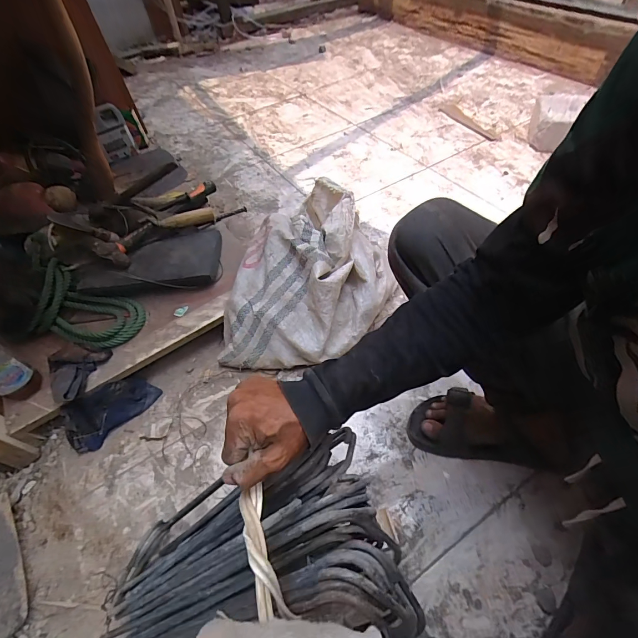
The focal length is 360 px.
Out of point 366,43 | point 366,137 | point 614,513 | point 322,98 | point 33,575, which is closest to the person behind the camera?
point 614,513

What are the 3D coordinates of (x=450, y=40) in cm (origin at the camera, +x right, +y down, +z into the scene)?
(64.6, -137.3, 176.5)

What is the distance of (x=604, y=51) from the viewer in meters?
1.280

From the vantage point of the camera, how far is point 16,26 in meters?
0.771

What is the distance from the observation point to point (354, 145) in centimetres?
125.9

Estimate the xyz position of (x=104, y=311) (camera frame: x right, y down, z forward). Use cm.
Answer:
(-46.1, -1.6, 77.1)

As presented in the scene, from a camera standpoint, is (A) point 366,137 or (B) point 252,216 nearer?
(B) point 252,216

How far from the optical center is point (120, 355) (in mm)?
705

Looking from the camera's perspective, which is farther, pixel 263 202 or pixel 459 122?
pixel 459 122

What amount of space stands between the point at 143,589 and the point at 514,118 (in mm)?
1615

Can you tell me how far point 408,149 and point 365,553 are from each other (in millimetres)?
1207

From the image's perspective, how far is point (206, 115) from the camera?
4.864ft

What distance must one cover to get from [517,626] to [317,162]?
1229 mm

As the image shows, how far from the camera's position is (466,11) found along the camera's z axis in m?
1.658

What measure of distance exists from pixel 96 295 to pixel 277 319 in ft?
1.327

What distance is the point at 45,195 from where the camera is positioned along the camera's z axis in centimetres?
90.0

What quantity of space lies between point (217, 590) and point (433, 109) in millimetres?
1570

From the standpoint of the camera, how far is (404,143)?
48.64 inches

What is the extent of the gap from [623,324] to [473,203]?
0.861 metres

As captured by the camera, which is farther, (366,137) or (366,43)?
(366,43)

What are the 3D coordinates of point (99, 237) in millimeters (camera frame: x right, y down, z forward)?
(-490, -181, 799)

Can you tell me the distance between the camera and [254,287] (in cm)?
73.6

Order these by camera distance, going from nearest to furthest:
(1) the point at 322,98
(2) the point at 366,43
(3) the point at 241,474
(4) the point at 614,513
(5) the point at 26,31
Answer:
1. (3) the point at 241,474
2. (4) the point at 614,513
3. (5) the point at 26,31
4. (1) the point at 322,98
5. (2) the point at 366,43
